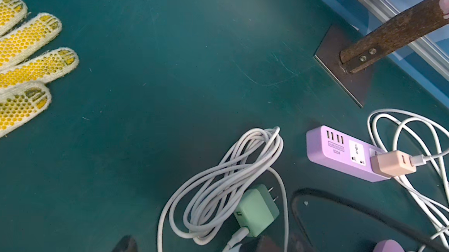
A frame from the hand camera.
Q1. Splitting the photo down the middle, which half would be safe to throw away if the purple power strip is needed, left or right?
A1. left

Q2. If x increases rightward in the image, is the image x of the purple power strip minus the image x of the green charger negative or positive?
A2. positive

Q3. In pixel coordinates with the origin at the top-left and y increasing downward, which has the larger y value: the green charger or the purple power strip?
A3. the green charger

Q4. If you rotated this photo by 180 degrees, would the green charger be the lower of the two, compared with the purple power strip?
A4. no

